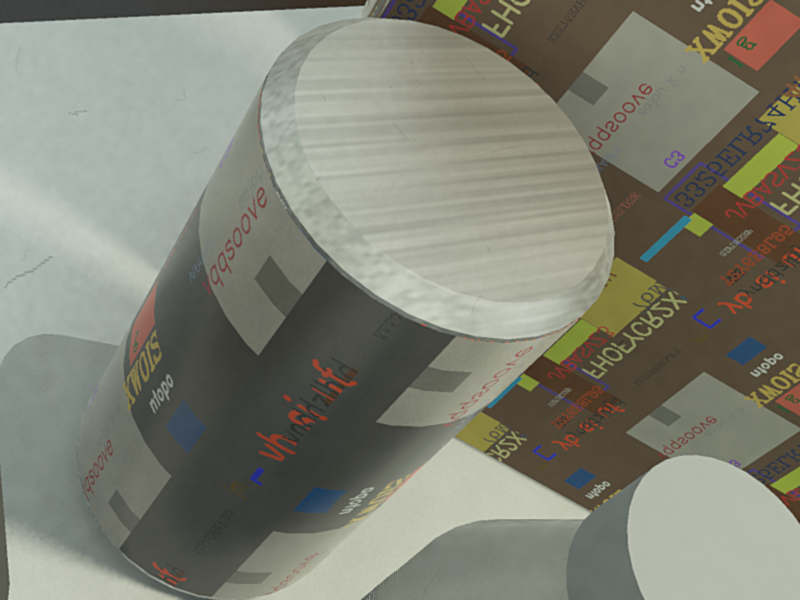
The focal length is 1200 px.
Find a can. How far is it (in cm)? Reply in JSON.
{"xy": [340, 303], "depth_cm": 18.1}
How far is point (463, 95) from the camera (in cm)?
20.5
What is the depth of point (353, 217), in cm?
17.8
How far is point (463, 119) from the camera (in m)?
0.202
